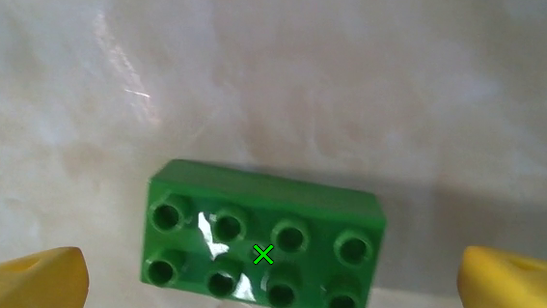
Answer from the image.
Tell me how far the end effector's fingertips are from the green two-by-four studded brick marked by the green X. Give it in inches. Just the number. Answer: 0.3
